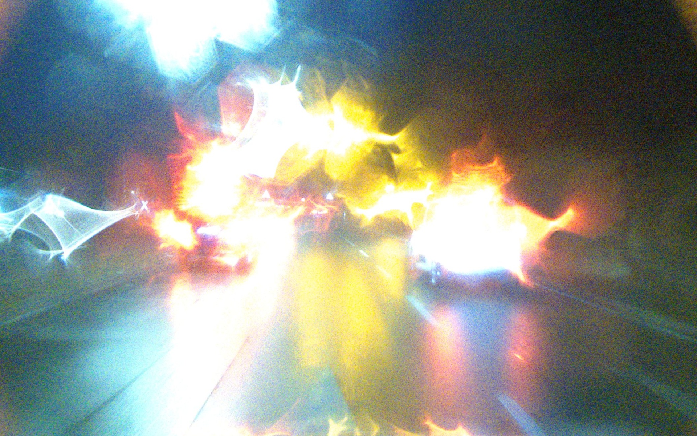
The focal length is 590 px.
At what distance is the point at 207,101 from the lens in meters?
28.8

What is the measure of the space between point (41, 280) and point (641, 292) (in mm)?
11363

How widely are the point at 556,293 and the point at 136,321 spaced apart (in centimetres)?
737

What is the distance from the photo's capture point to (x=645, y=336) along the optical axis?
24.5ft

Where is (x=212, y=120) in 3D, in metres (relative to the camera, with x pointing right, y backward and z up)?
(-7.00, -28.98, 4.42)

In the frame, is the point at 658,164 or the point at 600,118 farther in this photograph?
the point at 600,118

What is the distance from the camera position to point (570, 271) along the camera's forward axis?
13513 mm

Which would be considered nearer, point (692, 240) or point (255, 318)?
point (255, 318)

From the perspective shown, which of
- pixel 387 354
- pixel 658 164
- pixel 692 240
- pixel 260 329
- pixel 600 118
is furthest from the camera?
pixel 600 118

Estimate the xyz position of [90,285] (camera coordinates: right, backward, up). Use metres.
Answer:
(-5.20, -11.55, -1.34)

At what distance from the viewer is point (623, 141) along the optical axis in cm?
1996

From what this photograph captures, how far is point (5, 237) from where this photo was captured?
87.9ft

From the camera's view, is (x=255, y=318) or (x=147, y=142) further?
(x=147, y=142)

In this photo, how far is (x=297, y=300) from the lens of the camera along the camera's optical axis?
32.7 ft

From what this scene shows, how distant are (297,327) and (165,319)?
1938mm

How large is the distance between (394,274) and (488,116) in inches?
971

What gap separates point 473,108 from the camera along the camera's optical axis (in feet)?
120

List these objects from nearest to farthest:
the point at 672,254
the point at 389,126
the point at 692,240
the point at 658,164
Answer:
1. the point at 692,240
2. the point at 672,254
3. the point at 658,164
4. the point at 389,126

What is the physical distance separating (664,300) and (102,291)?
10.1m

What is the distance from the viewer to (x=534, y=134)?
27.5 meters

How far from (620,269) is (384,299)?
16.8 feet

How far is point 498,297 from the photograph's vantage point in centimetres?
1083

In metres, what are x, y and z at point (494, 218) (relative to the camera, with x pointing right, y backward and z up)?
(2.64, -11.02, -0.07)
